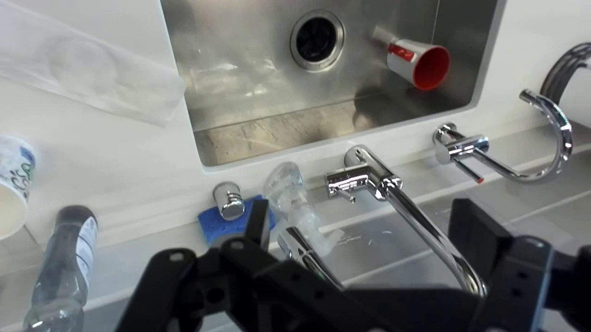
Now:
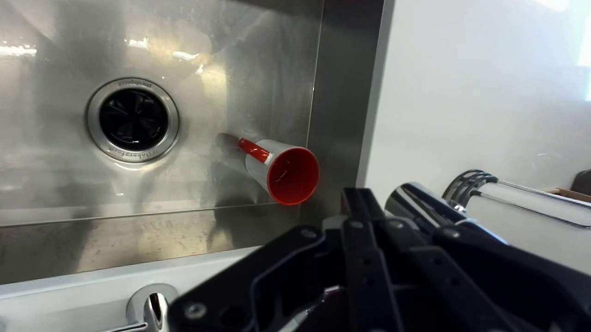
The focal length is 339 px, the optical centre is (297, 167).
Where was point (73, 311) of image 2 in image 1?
[321, 160]
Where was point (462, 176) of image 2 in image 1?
[572, 50]
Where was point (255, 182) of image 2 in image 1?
[392, 74]
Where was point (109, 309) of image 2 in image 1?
[336, 159]
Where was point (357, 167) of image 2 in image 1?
[481, 56]
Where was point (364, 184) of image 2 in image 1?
[487, 70]
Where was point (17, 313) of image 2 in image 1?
[300, 161]
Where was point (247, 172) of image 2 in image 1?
[387, 67]
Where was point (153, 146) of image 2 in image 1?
[327, 57]
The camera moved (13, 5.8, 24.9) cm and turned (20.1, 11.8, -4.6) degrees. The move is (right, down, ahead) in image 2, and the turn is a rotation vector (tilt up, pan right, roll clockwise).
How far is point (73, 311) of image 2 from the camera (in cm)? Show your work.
Match in image 1: (321, 160)
Lens distortion: small
With the camera's turn undone = (321, 160) rotated by (-20.1, -11.8, 4.6) degrees = (245, 283)
Disparity in x = 245 − 73 = 172 px
Pixels from centre = 245 − 297 = -52 px
Depth = (focal length × move right − pixels from centre × move ahead) ÷ disparity = (339 × 13 − (-52) × 24.9) ÷ 172 = (4407 − (-1294.8)) ÷ 172 = 5701.8 ÷ 172 = 33.1 cm
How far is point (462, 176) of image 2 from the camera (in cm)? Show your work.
Match in image 1: (572, 50)
Lens distortion: small
With the camera's turn undone = (572, 50) rotated by (-20.1, -11.8, 4.6) degrees = (466, 196)
Disparity in y = 196 − 176 = 20 px
Pixels from centre = 196 − 167 = 29 px
Depth = (focal length × move down − pixels from centre × move ahead) ÷ disparity = (339 × 5.8 − 29 × 24.9) ÷ 20 = (1966.2 − 722.1) ÷ 20 = 1244.1 ÷ 20 = 62.2 cm
